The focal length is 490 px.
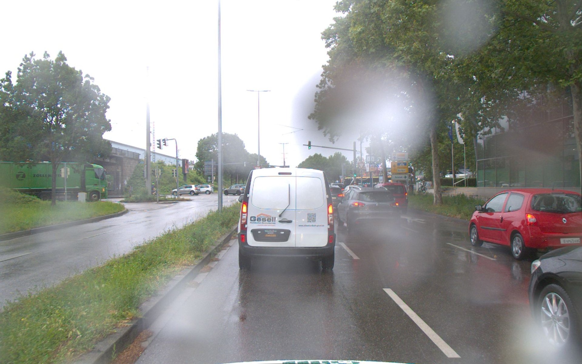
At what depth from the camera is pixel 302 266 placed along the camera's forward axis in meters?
8.75

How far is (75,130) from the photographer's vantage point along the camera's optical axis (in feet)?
91.1

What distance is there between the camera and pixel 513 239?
1082 cm

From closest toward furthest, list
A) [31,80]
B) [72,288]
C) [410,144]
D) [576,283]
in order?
[576,283] < [72,288] < [31,80] < [410,144]

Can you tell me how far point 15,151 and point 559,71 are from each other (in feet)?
88.0

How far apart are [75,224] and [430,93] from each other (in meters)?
19.2

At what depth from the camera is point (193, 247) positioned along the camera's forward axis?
9.44 m

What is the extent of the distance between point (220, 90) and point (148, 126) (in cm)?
3338

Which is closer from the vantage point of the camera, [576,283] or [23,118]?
[576,283]

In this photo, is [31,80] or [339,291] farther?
[31,80]

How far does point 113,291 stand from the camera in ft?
18.1

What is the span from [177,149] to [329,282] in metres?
46.0

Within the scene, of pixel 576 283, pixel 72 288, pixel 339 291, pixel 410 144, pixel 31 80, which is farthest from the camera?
pixel 410 144

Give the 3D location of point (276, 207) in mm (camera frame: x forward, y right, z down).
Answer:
(8295, -323, 451)

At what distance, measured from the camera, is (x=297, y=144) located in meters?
8.33

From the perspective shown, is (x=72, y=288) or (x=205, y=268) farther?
(x=205, y=268)

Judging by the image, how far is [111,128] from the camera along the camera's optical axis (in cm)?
2994

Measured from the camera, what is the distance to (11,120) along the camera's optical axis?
28.7m

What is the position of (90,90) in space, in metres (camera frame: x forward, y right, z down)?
(29.02, -12.18, -5.01)

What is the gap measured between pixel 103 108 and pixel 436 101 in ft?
64.1

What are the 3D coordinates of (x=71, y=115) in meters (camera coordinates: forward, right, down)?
(28.17, -12.91, -3.47)

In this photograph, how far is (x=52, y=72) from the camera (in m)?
29.1

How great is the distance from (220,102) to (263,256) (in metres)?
11.4
